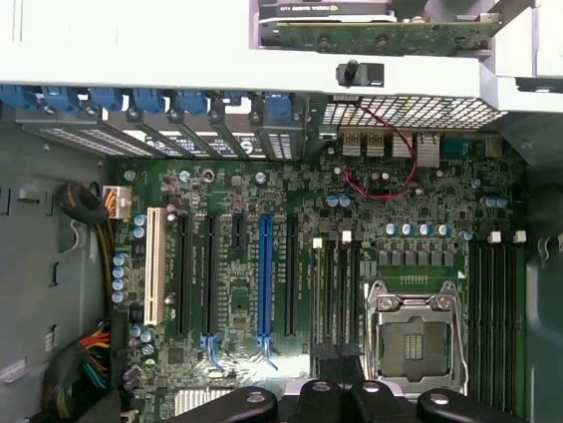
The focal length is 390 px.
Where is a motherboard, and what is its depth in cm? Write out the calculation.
Pixel: (255, 263)
Edge pixels: (113, 295), (482, 272)
Apparent size = sqrt((482 - 113)^2 + (295 - 272)^2) = 370 px
True size: about 28.6 cm
Depth = focal length * true size / apparent size = 390 * 28.6 / 370 = 30.1 cm
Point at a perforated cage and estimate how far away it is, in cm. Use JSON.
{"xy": [406, 112], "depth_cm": 24.1}
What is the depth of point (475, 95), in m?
0.163
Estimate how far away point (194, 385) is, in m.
0.300
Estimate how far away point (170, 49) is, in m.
0.157
